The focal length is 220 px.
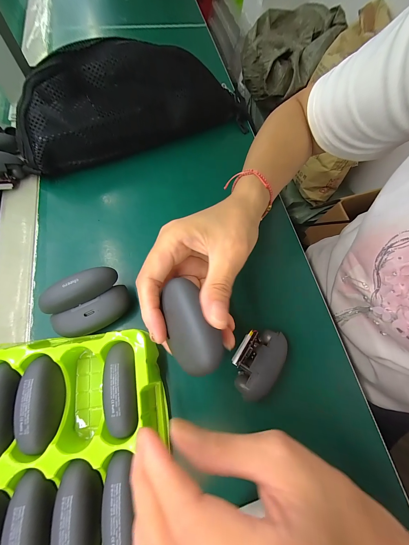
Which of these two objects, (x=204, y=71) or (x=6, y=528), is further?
(x=204, y=71)

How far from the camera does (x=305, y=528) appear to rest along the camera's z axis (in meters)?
0.090

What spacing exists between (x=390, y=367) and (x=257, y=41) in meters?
1.220

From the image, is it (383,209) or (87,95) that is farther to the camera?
(87,95)

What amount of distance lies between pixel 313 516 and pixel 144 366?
0.418ft

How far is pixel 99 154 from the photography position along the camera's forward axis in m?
0.272

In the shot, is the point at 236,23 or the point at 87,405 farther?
the point at 236,23

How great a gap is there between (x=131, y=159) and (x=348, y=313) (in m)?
0.380

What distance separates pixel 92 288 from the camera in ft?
0.626

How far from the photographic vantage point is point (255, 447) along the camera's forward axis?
0.388 ft

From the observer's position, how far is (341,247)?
1.160 feet

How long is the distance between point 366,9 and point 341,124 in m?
0.959

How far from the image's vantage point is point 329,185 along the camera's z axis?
907 mm

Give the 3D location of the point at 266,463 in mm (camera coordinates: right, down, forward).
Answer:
(32, 100, 113)

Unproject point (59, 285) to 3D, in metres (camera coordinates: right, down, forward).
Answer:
(-0.121, 0.011, 0.182)

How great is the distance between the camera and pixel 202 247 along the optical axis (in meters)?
0.163

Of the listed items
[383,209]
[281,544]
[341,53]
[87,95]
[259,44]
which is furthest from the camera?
[259,44]

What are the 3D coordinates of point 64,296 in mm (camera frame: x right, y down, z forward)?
(-119, 21, 184)

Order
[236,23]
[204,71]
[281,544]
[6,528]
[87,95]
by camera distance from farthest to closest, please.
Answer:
[236,23] → [204,71] → [87,95] → [6,528] → [281,544]

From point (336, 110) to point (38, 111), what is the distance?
308 mm

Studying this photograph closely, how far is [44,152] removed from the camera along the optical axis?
0.242 meters

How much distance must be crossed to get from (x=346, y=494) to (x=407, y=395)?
29.7 centimetres

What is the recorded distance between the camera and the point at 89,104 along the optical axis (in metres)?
0.244
